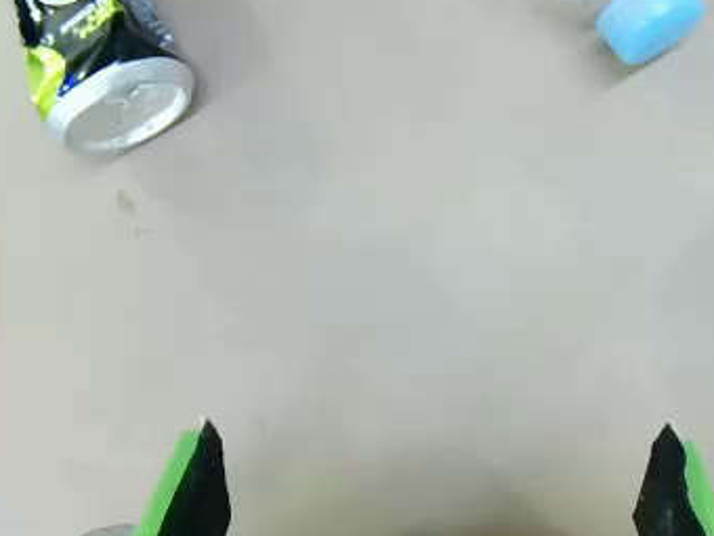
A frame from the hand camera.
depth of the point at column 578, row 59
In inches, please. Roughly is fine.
It's roughly 10in from the lens.
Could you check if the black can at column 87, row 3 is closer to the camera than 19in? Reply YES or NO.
YES
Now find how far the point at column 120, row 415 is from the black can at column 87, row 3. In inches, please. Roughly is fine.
That's roughly 6in.
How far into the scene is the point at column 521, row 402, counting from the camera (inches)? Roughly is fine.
9in, roughly.
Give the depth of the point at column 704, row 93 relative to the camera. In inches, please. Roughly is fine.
9in from the camera.
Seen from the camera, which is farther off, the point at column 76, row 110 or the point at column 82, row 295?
The point at column 82, row 295, it's more distant.
